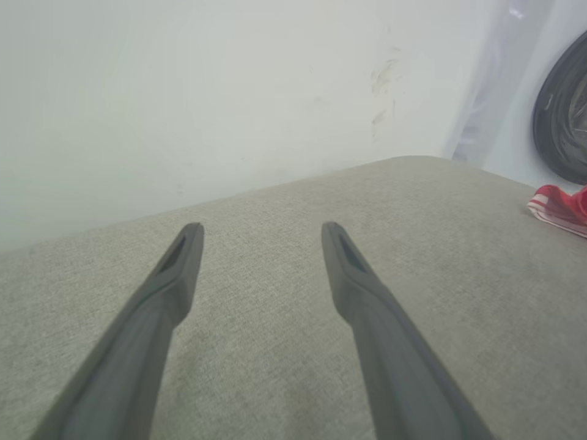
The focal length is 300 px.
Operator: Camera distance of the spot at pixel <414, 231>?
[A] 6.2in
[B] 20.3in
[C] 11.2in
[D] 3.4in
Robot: C
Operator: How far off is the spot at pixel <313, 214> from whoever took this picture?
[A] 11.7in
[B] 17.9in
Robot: A
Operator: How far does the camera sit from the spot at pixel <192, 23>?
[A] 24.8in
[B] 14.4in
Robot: B
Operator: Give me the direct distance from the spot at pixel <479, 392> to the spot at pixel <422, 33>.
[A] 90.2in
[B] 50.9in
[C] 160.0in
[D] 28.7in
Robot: D
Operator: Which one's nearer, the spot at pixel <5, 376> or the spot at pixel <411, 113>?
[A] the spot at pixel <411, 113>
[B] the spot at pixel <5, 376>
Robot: B
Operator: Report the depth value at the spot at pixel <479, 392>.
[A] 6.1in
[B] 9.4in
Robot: A
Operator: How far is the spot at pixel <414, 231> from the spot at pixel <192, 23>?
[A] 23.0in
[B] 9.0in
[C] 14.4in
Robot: C
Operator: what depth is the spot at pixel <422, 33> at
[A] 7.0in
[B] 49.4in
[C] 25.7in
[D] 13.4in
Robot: C
